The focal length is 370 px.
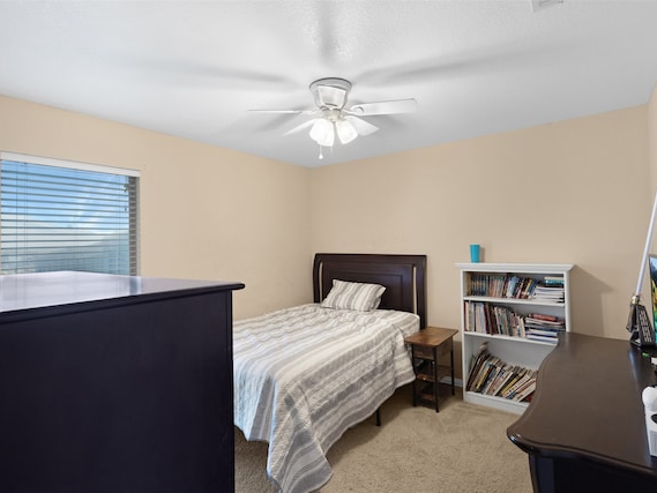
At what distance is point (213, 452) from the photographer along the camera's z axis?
91 cm

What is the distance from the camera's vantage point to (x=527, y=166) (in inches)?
127

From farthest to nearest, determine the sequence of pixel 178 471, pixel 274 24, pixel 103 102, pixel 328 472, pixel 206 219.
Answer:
pixel 206 219 → pixel 103 102 → pixel 328 472 → pixel 274 24 → pixel 178 471

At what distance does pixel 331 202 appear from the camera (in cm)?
449

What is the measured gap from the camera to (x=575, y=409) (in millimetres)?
1202

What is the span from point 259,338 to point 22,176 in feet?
6.50

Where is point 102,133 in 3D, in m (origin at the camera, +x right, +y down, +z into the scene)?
(-1.74, -0.87, 2.80)

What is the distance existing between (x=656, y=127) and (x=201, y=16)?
110 inches

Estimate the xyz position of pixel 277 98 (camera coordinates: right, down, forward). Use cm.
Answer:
(-34, -99, 247)

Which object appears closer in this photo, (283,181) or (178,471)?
(178,471)

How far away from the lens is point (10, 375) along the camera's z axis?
22.8 inches

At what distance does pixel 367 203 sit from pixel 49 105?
2.95 m

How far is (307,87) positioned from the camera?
229cm

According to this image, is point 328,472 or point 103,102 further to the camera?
point 103,102

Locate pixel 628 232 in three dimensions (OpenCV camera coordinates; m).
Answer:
(2.24, -0.10, 2.80)

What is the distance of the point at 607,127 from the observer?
9.42ft

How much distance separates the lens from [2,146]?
7.66ft

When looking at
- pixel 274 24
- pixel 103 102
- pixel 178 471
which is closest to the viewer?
pixel 178 471

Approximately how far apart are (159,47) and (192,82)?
0.38 metres

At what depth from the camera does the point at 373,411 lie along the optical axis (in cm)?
264

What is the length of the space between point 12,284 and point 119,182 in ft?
7.59

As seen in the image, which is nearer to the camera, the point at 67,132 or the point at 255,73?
the point at 255,73

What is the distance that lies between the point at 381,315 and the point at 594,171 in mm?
2092
